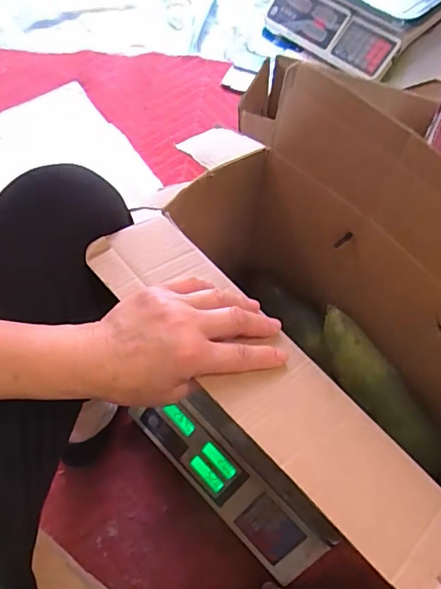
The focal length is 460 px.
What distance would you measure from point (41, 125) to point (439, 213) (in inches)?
35.51

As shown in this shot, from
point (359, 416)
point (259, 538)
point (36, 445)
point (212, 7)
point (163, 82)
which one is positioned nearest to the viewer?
point (359, 416)

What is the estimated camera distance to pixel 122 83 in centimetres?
115.3

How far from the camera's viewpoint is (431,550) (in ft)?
0.899

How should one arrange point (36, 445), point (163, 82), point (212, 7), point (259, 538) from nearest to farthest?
point (36, 445) → point (259, 538) → point (163, 82) → point (212, 7)

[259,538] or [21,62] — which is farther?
[21,62]

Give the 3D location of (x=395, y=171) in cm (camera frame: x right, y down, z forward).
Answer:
(13.7, -9.3, 39.0)

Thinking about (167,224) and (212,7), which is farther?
(212,7)

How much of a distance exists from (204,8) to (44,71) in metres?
0.426

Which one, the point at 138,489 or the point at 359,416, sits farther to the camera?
the point at 138,489

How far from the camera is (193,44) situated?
1.210 m

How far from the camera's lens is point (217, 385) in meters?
0.320

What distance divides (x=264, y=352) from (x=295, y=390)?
0.118ft

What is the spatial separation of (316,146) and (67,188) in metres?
0.226

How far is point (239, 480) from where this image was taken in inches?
23.80

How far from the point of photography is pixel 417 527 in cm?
28.4

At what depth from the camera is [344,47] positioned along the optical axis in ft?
3.674

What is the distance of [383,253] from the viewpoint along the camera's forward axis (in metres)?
0.456

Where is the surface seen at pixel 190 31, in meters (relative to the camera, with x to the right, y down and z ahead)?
(-0.080, -0.658, 1.288)

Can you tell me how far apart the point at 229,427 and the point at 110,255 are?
1.050 ft

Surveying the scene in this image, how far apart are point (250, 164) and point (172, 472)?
17.50 inches

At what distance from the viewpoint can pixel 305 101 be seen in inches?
16.64

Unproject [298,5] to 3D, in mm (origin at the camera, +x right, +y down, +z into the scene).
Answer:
(174, -650, 1178)
